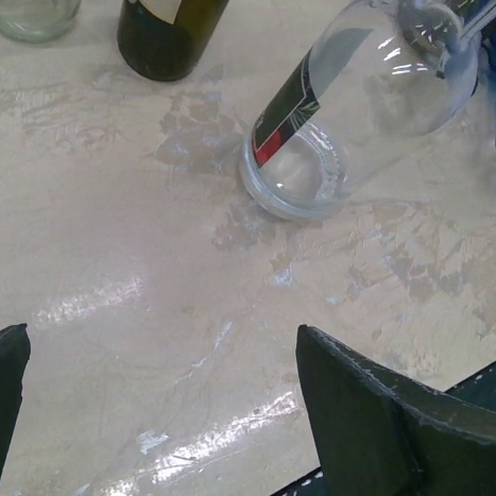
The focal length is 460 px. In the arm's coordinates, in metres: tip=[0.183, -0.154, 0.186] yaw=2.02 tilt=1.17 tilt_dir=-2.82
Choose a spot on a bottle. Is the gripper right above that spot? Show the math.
Bottle: pixel (165, 27)
Going straight down, the gripper lands at: (98, 371)
Offset right in the image ≈ 0.026 m
Offset up in the image ≈ 0.235 m
Image right, in the arm's axes = (cos(yaw), sin(yaw)) = (cos(2.02), sin(2.02)) = (-0.434, 0.901)
Image up, in the arm's axes = (-sin(yaw), cos(yaw)) = (-0.901, -0.434)
Move = offset right × image right + offset up × image up = 0.026 × (-0.434, 0.901) + 0.235 × (-0.901, -0.434) = (-0.223, -0.079) m
New position = tip + move = (0.183, -0.154) + (-0.223, -0.079) = (-0.040, -0.233) m
Distance to move = √((-0.223)² + (-0.079)²) = 0.237 m
Lined up (within 0.02 m)? 0.237 ≥ 0.02, so no
